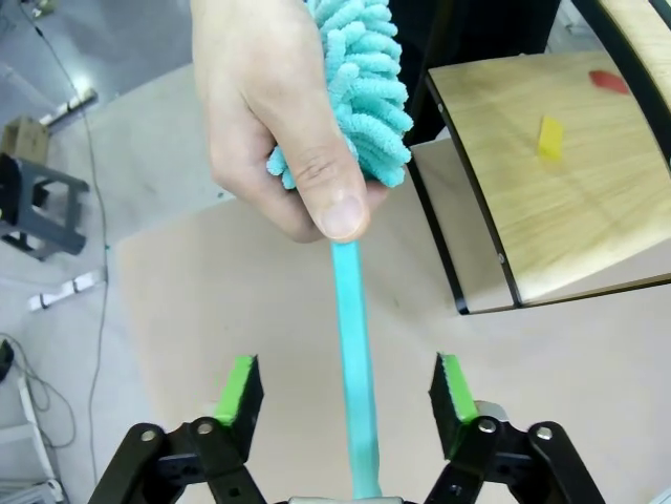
I'd like to know which is nearer the camera: pixel (614,439) or pixel (28,110).
Answer:
pixel (614,439)
How far from pixel (614,439) is pixel (28,110)? Use cm.
Answer:
272.7 cm
Find the depth of pixel (397,419). Use cm.
Answer:
38.9 cm
Taking depth into account, what's the distance between pixel (444,206) and pixel (332,393)? Use cm.
Answer:
24.6 cm
How long would a straight line from pixel (154,351) to pixel (599,399) be? Use cm.
Answer:
55.4 cm
